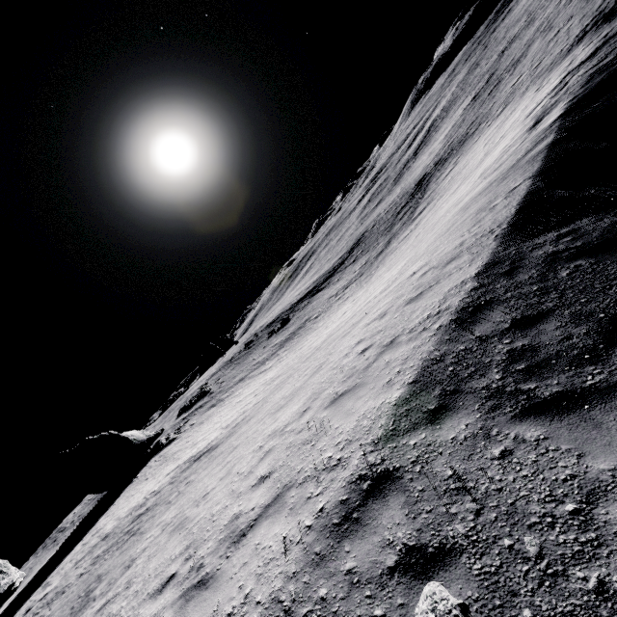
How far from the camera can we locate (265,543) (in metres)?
4.62

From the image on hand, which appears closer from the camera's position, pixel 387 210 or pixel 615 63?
pixel 615 63

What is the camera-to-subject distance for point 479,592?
8.86 feet

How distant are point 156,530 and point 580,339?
12.4 m

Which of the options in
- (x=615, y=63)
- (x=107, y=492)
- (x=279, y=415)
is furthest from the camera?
(x=107, y=492)

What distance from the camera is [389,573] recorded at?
319 cm

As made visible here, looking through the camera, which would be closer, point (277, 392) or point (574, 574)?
point (574, 574)

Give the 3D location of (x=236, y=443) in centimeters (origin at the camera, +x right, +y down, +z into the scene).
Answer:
(-269, 507, 1154)

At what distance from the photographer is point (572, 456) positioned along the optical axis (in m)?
3.23

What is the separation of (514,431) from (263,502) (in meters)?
4.39

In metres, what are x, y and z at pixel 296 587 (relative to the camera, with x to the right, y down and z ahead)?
(-0.14, 3.24, 3.58)

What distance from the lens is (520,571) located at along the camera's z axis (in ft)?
8.77

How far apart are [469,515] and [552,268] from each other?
5.36 metres

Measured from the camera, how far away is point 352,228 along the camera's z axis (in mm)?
71625

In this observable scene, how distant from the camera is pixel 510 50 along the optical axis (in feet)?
150

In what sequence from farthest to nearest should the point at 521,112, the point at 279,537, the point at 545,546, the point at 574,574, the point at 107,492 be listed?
1. the point at 107,492
2. the point at 521,112
3. the point at 279,537
4. the point at 545,546
5. the point at 574,574

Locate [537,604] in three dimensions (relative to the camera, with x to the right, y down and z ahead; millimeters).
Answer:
(1821, 2357, 2453)

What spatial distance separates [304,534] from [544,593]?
8.76 feet

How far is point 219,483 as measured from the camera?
28.6 ft

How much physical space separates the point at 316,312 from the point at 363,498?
34.0 meters

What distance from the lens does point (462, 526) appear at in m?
3.19

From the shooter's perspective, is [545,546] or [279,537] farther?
[279,537]

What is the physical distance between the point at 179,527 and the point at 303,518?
568 cm
